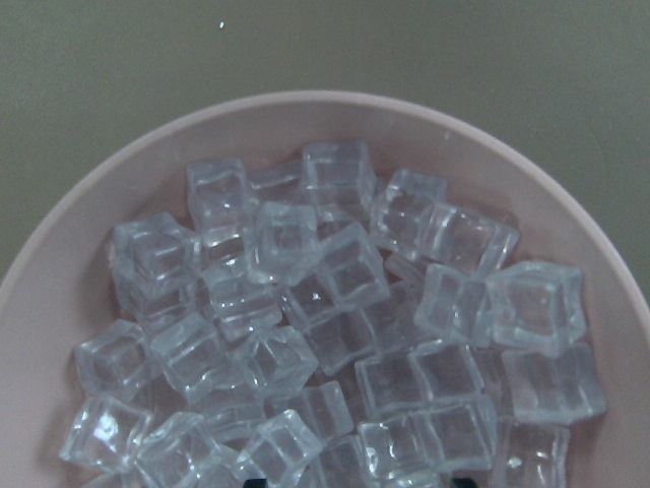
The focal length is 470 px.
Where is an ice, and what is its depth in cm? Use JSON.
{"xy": [535, 300], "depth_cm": 14.0}
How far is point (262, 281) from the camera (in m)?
0.169
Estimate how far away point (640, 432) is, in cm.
13.4
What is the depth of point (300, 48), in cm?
24.4
